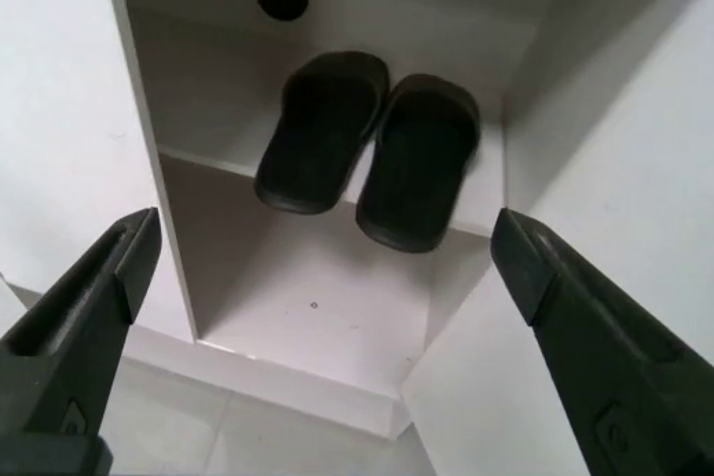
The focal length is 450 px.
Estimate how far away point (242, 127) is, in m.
0.430
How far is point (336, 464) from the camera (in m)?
0.588
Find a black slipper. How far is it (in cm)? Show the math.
Location: (336, 90)
Edges: (281, 117), (363, 145)
Apparent span = √((363 − 281)² + (145 − 117)²) = 87 px
Actual span ≈ 7.8 cm
Distance from the camera = focal length × actual span / apparent span = 450 × 7.8 / 87 = 40.3 cm
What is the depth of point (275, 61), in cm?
49.0
